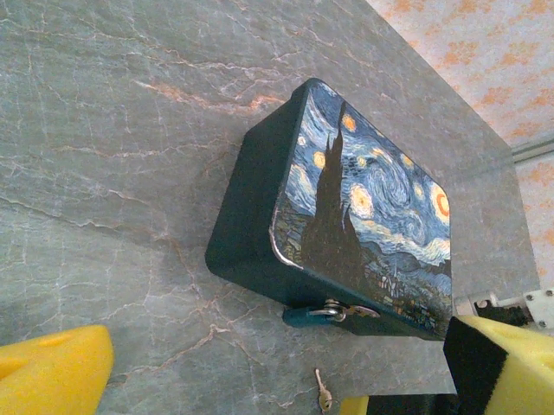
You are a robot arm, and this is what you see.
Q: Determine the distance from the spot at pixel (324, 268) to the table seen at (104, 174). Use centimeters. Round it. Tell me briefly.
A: Around 14 centimeters.
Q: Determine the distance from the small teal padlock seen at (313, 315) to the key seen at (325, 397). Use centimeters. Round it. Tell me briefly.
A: Around 7 centimeters.
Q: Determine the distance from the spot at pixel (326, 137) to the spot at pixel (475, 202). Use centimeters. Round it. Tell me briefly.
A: Around 43 centimeters.
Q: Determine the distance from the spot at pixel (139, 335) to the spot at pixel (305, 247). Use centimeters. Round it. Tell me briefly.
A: Around 10 centimeters.
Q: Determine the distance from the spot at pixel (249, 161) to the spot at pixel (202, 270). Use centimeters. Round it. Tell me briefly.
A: Around 8 centimeters.
